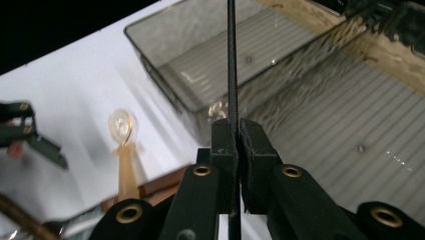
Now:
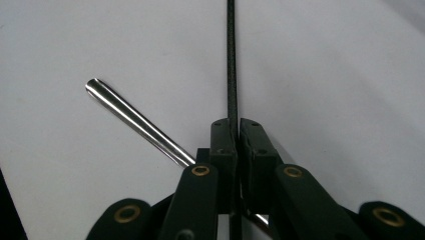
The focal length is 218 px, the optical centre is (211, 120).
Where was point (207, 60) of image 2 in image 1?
out of view
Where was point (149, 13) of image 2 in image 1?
out of view
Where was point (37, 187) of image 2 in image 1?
out of view
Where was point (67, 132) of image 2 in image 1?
out of view
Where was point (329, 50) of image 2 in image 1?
out of view
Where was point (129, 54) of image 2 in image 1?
out of view
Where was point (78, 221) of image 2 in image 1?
out of view
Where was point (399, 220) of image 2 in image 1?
on the gripper
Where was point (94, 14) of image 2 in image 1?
out of view
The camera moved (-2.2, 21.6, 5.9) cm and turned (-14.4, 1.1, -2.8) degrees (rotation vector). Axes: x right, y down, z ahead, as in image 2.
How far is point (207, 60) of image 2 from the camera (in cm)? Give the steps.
Match in image 1: out of view, so can't triangulate
Depth: about 12.6 cm
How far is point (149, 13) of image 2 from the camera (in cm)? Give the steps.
Match in image 1: out of view, so can't triangulate
Depth: about 13.8 cm
